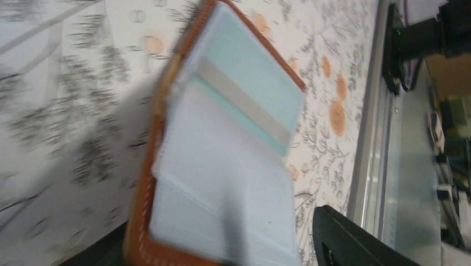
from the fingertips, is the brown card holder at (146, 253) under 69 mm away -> Yes
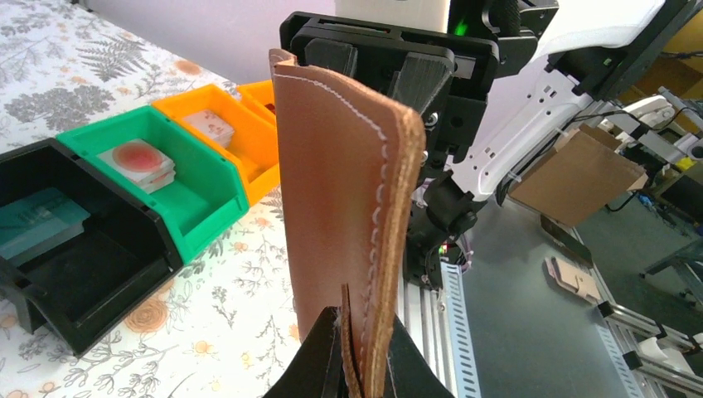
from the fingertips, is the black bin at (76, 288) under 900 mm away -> Yes
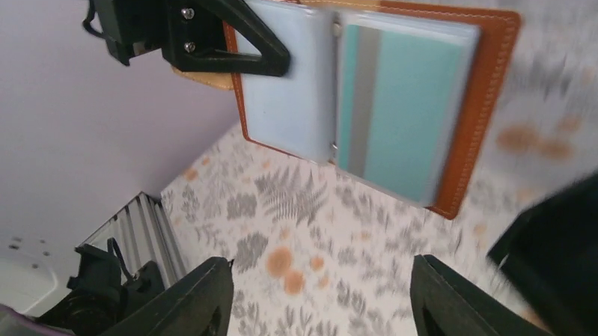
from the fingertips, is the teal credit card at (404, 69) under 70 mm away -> No
